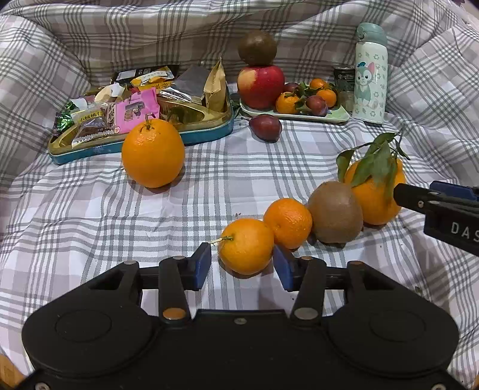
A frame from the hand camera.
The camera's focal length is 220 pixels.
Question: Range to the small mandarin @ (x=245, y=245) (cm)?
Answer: Somewhere near 15.2 centimetres.

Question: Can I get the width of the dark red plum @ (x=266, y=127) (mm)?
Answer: It measures about 45 millimetres.

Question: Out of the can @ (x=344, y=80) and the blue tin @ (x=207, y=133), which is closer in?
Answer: The closer one is the blue tin.

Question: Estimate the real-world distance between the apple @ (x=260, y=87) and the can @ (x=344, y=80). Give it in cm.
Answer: Close to 19.1 centimetres.

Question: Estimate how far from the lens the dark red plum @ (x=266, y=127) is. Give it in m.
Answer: About 0.277 metres from the camera.

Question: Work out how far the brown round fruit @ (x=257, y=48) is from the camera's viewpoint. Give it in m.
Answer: I'd say 0.269 metres.

